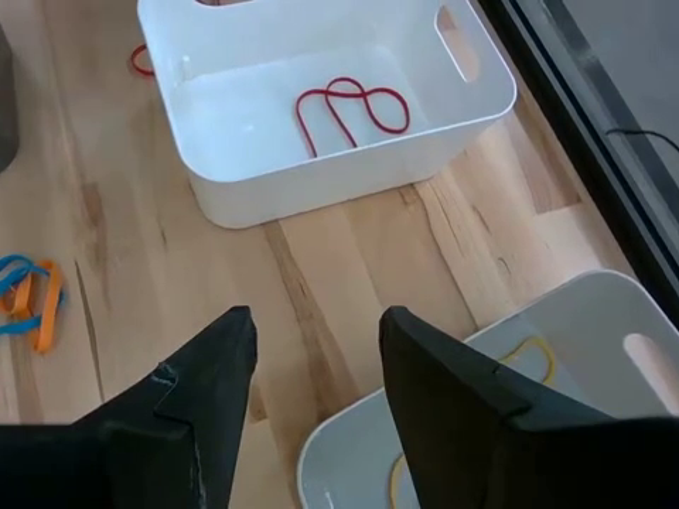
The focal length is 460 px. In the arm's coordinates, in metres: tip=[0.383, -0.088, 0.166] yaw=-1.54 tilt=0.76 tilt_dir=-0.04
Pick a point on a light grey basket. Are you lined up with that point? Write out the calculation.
Light grey basket: at (594, 340)
Going straight down, the gripper lands at: (282, 398)
Error right in the image ≈ 0.174 m
Error up in the image ≈ 0.029 m
Image right, in the arm's axes = (cos(yaw), sin(yaw)) = (cos(-1.54), sin(-1.54)) = (0.031, -1.000)
Image up, in the arm's axes = (-sin(yaw), cos(yaw)) = (1.000, 0.031)
Move = error right × image right + error up × image up = 0.174 × (0.031, -1.000) + 0.029 × (1.000, 0.031) = (0.034, -0.173) m
Goal = tip + move = (0.383, -0.088) + (0.034, -0.173) = (0.417, -0.261) m
Length of the move = √(0.034² + (-0.173)²) = 0.176 m
Lined up (within 0.02 m)? 0.176 ≥ 0.02, so no
